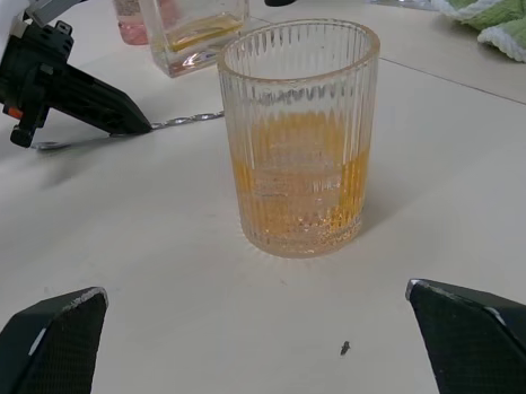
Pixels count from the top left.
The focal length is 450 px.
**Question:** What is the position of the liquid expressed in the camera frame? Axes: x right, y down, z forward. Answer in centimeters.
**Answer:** (4.0, -3.5, 19.7)

